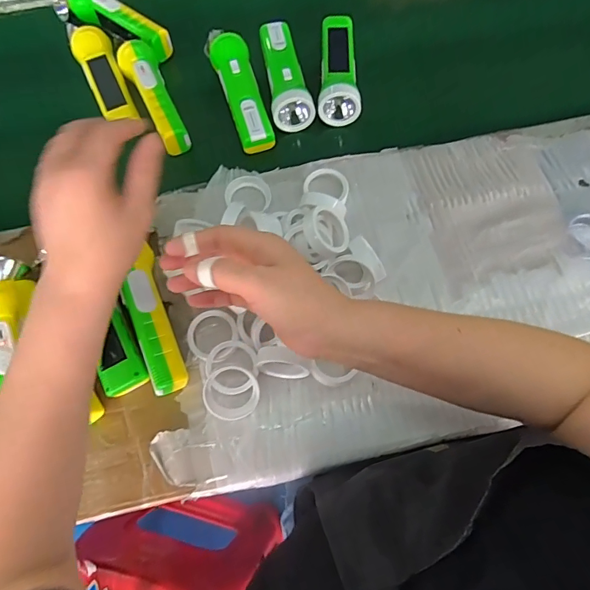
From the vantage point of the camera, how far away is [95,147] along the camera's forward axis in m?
0.283

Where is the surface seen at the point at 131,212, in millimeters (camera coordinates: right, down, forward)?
(-117, -59, 297)

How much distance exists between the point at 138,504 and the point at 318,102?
48.5 cm

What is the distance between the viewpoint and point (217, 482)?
0.400m

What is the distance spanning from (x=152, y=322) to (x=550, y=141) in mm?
512

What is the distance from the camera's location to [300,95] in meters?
0.498

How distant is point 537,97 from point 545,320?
61.3 cm

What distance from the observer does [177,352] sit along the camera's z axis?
0.414m

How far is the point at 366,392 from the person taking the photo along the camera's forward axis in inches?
16.51

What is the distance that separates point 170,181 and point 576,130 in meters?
0.514

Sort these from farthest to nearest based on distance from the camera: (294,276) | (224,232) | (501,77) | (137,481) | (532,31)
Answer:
(501,77) → (532,31) → (137,481) → (224,232) → (294,276)

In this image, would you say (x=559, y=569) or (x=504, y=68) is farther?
(x=504, y=68)

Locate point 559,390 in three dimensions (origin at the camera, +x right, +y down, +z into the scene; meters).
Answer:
(0.184, 0.066, 0.290)

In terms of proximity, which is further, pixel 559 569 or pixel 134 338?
pixel 134 338

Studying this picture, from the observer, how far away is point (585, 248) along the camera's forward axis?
47.1 centimetres

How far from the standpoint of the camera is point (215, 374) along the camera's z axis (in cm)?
41.0

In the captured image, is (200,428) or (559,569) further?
(200,428)

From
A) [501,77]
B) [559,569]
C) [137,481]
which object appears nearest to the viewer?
[559,569]

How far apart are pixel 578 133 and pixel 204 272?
501mm

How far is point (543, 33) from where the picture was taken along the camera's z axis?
762 mm

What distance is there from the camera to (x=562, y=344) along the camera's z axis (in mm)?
306

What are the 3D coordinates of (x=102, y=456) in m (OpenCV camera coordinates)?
(-0.189, 0.159, 0.408)

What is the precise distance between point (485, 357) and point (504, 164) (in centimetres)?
31.5
